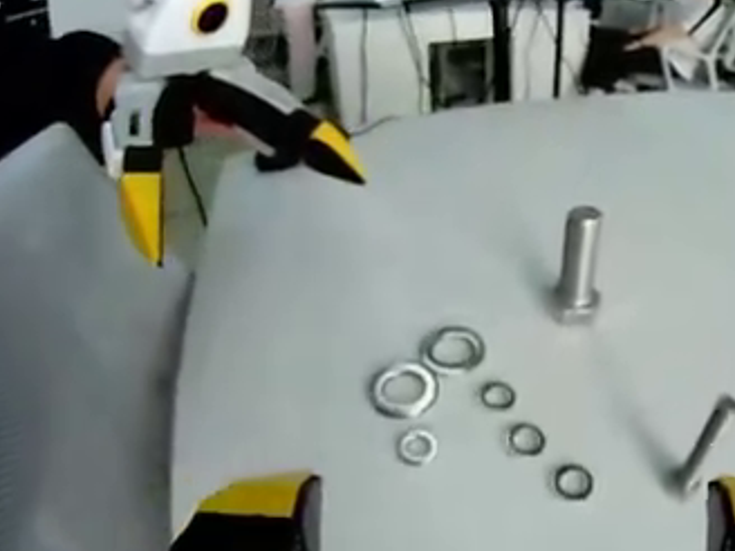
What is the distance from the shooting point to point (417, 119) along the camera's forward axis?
58.1cm

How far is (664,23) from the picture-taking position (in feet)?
6.026

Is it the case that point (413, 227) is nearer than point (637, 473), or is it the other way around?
point (637, 473)

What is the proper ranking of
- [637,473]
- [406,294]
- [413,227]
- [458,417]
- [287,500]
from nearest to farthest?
[287,500] < [637,473] < [458,417] < [406,294] < [413,227]

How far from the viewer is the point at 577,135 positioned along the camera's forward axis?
481 mm

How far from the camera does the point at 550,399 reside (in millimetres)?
211

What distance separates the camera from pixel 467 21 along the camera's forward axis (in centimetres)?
126.9

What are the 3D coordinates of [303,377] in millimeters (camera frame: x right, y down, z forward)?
(-36, 55, 255)

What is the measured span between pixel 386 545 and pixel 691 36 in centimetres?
258.0

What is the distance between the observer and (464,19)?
4.153 ft

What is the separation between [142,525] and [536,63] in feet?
6.884

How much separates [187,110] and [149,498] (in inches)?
8.68

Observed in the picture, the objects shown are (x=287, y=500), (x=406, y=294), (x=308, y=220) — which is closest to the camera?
(x=287, y=500)

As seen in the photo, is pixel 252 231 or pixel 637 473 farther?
pixel 252 231

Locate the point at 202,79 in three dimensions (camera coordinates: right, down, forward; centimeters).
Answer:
(-11.1, -12.0, 27.2)

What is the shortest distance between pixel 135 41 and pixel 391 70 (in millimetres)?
952

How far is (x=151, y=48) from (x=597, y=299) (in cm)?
28.6

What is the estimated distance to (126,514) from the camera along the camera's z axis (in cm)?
19.5

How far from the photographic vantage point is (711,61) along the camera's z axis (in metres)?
1.729

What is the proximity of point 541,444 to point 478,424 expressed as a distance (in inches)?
1.22

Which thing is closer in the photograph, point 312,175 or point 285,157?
point 285,157

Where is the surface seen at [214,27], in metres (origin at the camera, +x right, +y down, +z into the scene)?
(-0.095, -0.135, 0.233)

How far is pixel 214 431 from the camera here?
23.4cm
